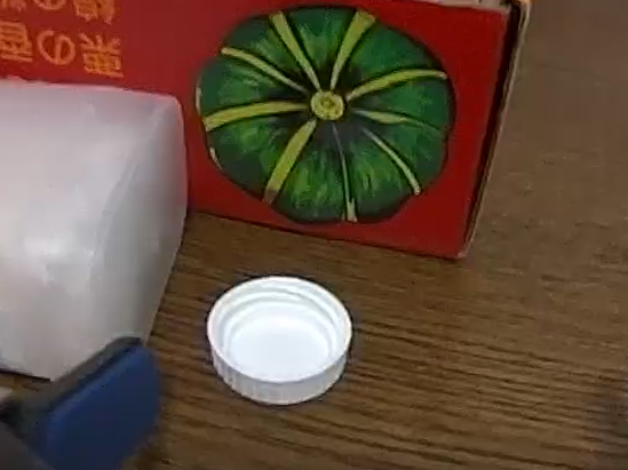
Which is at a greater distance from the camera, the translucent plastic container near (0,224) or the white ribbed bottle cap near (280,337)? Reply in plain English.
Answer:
Comparing the translucent plastic container near (0,224) with the white ribbed bottle cap near (280,337), the object at greater depth is the white ribbed bottle cap.
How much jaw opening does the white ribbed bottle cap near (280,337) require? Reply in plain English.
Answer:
The span of the white ribbed bottle cap near (280,337) from edge to edge is 29 millimeters.
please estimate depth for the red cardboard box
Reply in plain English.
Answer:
The depth of the red cardboard box is 186 millimeters.
